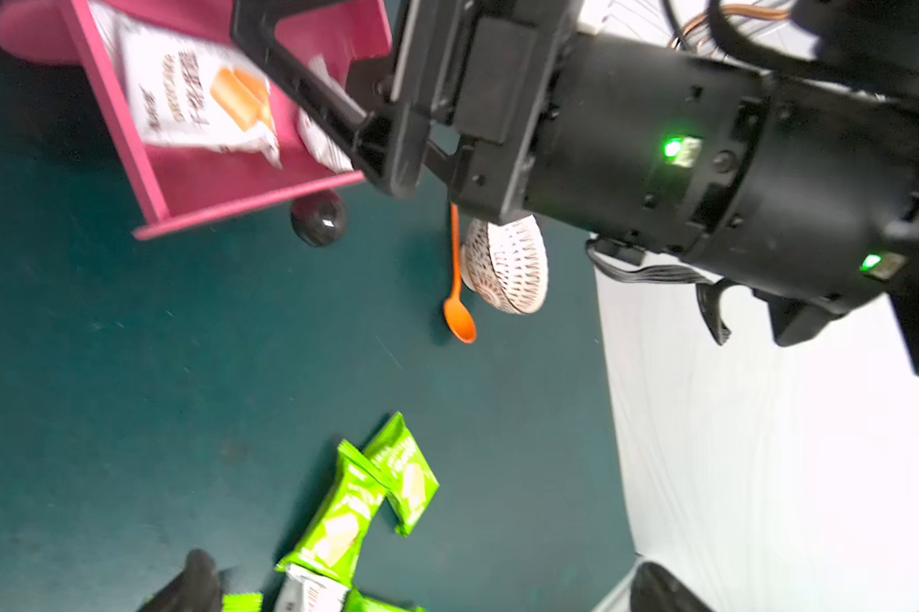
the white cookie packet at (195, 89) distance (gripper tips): 8.5 inches
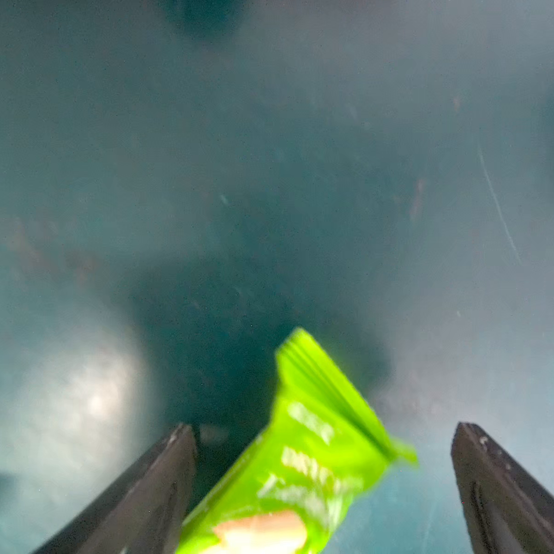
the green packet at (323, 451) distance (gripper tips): 0.3 inches
